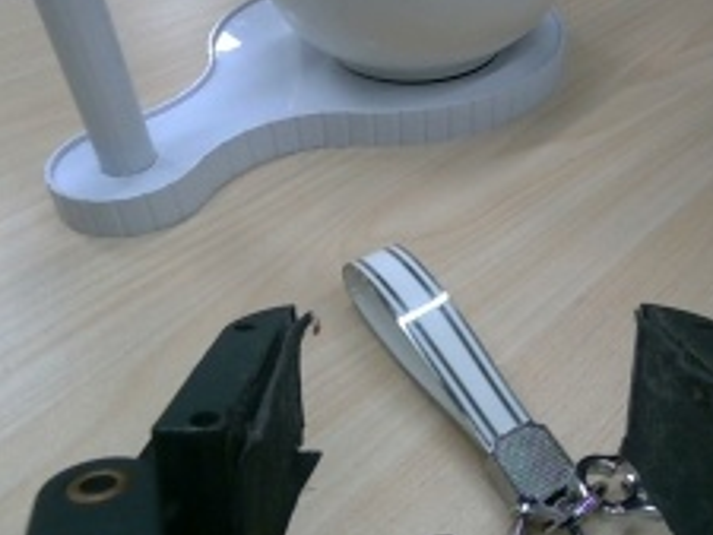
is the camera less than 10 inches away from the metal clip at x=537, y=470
yes
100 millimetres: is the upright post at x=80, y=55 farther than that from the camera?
yes
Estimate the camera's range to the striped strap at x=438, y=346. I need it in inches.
Around 7.0 inches.
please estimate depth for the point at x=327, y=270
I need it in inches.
Estimated at 9.0 inches.
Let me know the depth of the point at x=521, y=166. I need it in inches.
It's 10.5 inches away.
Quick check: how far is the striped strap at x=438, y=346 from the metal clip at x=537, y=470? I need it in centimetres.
My estimate is 4.1 centimetres.
